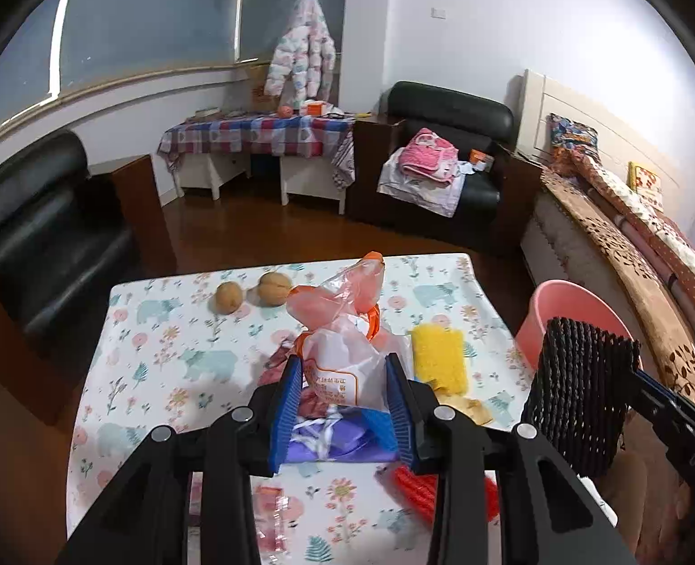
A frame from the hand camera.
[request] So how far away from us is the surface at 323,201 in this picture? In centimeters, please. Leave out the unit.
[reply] 164.6
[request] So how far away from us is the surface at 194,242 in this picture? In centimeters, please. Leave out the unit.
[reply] 129.7
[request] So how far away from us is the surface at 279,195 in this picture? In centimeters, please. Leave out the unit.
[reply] 170.5
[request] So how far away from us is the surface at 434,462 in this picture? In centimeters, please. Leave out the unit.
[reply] 6.2
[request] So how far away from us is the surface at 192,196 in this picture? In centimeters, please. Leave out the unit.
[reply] 173.6
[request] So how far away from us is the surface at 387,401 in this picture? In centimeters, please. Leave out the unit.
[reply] 10.8
